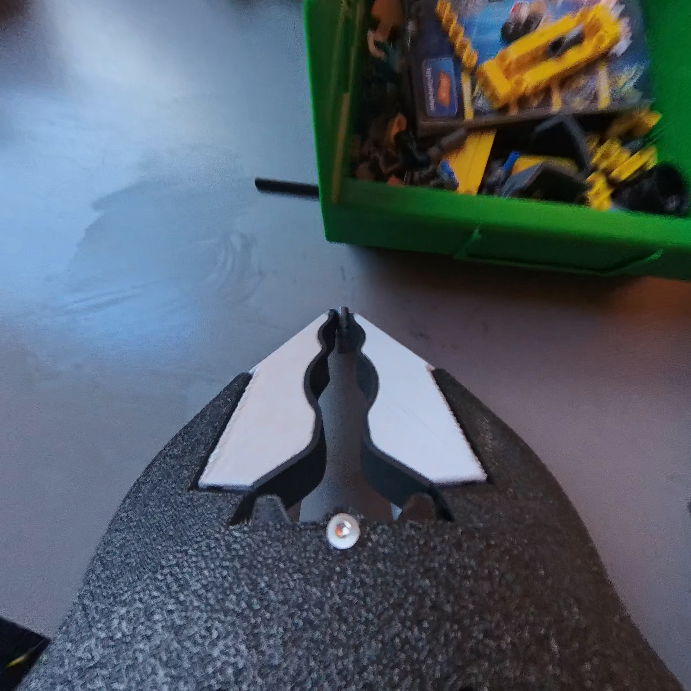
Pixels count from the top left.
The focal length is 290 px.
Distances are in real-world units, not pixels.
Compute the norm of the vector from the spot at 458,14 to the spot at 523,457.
Approx. 22.8 centimetres

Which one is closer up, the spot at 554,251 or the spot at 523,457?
The spot at 523,457

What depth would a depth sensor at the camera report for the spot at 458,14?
Approx. 15.9 centimetres

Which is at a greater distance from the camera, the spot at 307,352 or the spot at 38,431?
The spot at 38,431

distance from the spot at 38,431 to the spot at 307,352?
Approx. 14.9 centimetres

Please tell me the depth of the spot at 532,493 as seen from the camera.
Approx. 6.2 centimetres

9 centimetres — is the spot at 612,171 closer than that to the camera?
No

